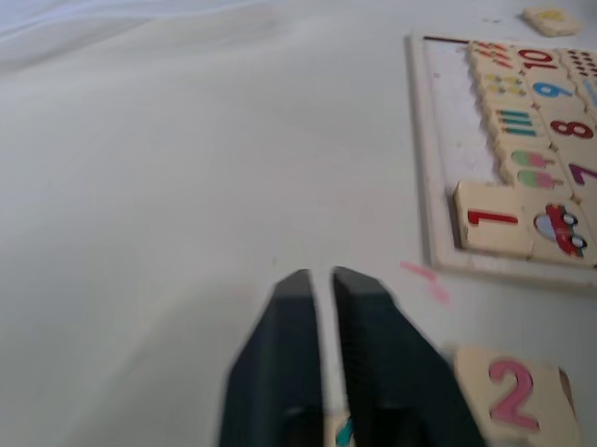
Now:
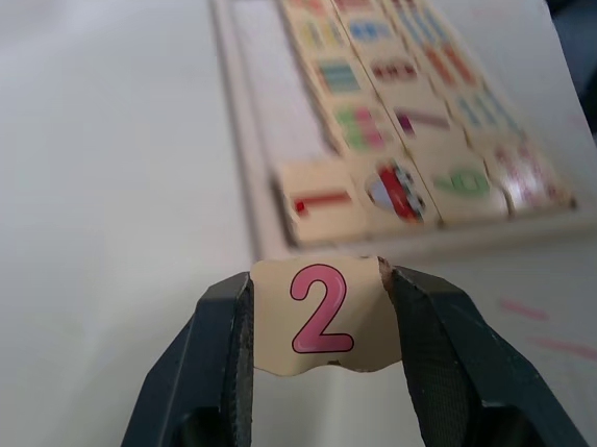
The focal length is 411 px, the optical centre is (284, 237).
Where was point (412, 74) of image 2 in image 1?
[589, 134]
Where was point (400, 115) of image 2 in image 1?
[573, 166]
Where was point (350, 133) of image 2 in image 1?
[523, 172]
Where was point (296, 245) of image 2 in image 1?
[464, 249]
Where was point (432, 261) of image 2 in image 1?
[587, 295]
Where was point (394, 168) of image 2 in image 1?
[562, 210]
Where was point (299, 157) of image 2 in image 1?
[474, 180]
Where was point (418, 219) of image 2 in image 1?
[579, 257]
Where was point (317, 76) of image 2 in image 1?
[497, 118]
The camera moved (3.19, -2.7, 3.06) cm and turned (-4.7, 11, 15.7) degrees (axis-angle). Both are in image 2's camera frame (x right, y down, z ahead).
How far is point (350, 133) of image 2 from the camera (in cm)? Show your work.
Same point in image 1: (523, 172)
Lens distortion: small
Without the rotation = (523, 172) rotated by (4.7, -11, -15.7) degrees = (403, 95)
Disparity in x = 403 - 350 = 53 px
Pixels from centre = 403 - 284 = 119 px
Depth = (focal length * move right - pixels from centre * move ahead) / disparity = (411 * 3.19 - 119 * 3.06) / 53 = (1311.09 - 364.14) / 53 = 946.95 / 53 = 17.9 cm
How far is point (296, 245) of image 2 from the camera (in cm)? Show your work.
Same point in image 1: (464, 249)
Lens distortion: small
Without the rotation = (464, 249) rotated by (4.7, -11, -15.7) degrees = (370, 180)
Disparity in x = 370 - 296 = 74 px
Pixels from centre = 370 - 284 = 86 px
Depth = (focal length * move right - pixels from centre * move ahead) / disparity = (411 * 3.19 - 86 * 3.06) / 74 = (1311.09 - 263.16) / 74 = 1047.93 / 74 = 14.2 cm
